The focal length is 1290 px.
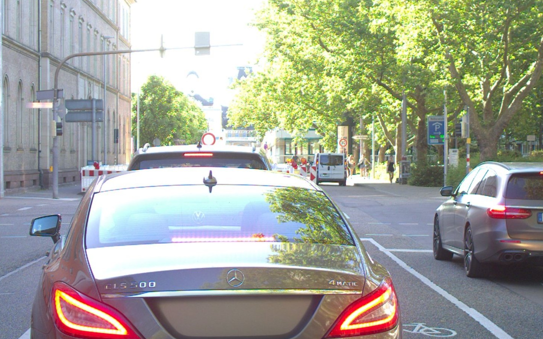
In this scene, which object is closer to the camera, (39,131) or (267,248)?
(267,248)

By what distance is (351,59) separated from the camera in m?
70.0

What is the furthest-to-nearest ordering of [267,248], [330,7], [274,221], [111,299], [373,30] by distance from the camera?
1. [330,7]
2. [373,30]
3. [274,221]
4. [267,248]
5. [111,299]

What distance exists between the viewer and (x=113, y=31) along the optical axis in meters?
77.6

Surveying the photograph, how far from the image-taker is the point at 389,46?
65.5m

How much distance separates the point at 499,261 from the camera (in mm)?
15718

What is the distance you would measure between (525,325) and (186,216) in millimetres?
6746

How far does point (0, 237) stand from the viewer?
2429 cm

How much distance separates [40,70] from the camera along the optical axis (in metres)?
54.0

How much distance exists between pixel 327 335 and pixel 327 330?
26 millimetres

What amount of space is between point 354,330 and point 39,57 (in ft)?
162

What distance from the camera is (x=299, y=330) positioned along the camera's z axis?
575cm

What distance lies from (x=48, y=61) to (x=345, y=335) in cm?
5143

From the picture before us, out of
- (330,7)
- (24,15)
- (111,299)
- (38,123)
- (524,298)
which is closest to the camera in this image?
(111,299)

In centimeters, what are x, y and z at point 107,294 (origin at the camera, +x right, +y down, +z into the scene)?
(-71, 54, 557)

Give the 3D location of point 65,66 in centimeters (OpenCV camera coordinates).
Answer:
(-942, -469, 5871)

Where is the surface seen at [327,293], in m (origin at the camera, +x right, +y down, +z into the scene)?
(0.25, 0.56, 5.79)

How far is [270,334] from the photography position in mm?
5788

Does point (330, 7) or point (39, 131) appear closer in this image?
point (39, 131)

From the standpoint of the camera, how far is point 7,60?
1845 inches

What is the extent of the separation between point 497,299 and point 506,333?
2921 mm

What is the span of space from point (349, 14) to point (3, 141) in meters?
24.6
